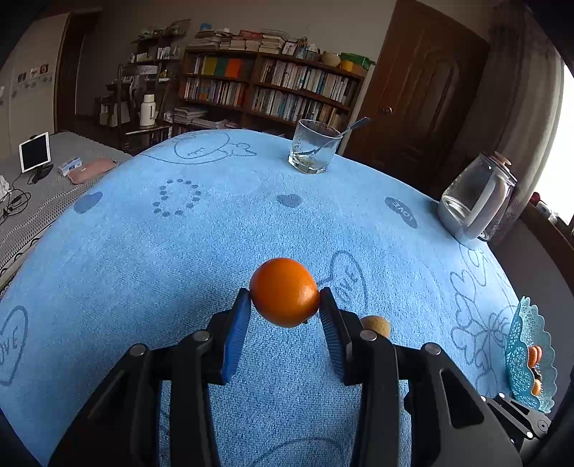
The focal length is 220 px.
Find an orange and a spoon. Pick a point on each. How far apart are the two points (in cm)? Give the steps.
Orange: at (283, 291), depth ~ 10.9 cm
Spoon: at (363, 120), depth ~ 26.7 cm
Offset in the image plane ~ 22.1 cm
Depth offset = 26.7 - 10.9 = 15.8 cm
Straight-line distance = sqrt(offset in the image plane**2 + depth offset**2) = sqrt(22.1**2 + 15.8**2) = 27.2 cm
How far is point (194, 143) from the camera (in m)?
0.312
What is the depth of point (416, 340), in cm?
16.3
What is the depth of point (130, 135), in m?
1.251
